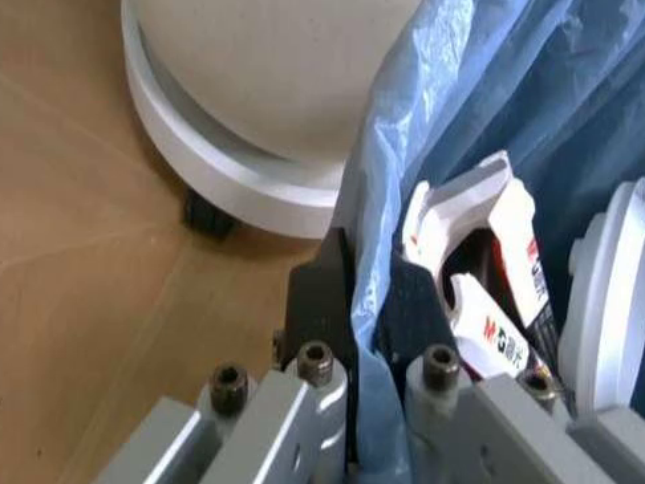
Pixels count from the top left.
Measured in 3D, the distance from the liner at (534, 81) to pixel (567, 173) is 42 millimetres.
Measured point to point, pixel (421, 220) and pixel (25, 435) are 387 millimetres apart.
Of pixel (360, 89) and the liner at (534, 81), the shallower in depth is the liner at (534, 81).
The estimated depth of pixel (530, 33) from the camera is 165 millimetres.
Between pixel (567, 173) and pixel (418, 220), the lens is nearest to pixel (418, 220).
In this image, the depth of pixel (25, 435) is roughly 365 millimetres.
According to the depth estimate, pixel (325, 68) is 292 millimetres from the camera.
